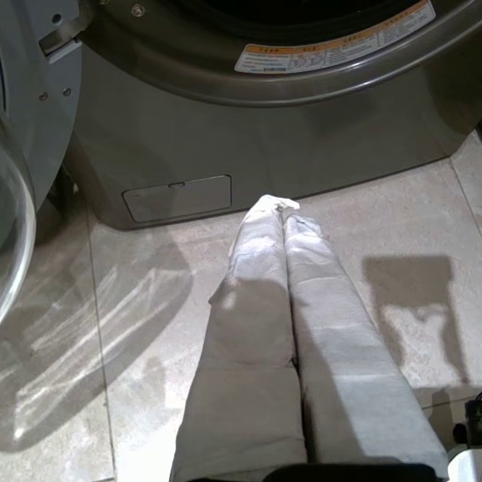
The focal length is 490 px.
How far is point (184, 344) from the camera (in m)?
0.767
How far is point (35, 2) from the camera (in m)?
0.329
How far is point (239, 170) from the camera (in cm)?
71.1
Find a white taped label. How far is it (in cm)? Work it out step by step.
Pixel: (264, 60)
Opposite edges: (235, 69), (434, 17)
Size in the image = sqrt((434 - 235)**2 + (69 - 17)**2) = 206 px
True size ~ 23.7 cm
Distance from the camera = focal length * true size / size in the image = 490 * 23.7 / 206 = 56.4 cm
